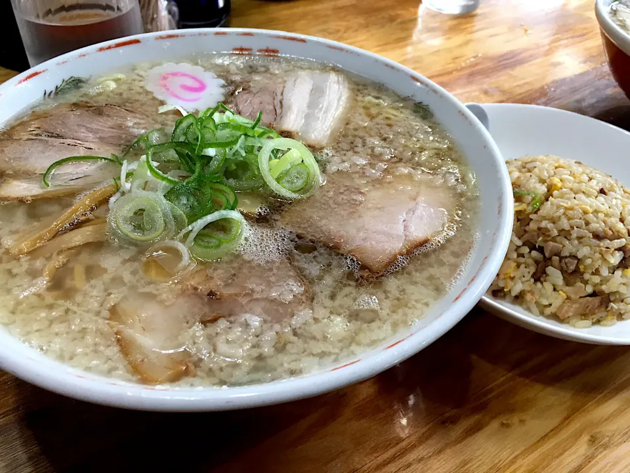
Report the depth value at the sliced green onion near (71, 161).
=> Around 298 mm.
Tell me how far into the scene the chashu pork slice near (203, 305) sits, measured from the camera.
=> Maybe 256 mm.
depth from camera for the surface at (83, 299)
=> Somewhere near 255 mm.
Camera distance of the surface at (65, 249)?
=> The camera is 268 mm from the surface at (65, 249).
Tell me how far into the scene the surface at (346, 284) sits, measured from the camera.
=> Estimated at 267 mm.
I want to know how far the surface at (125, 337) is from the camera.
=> Approximately 244 mm.
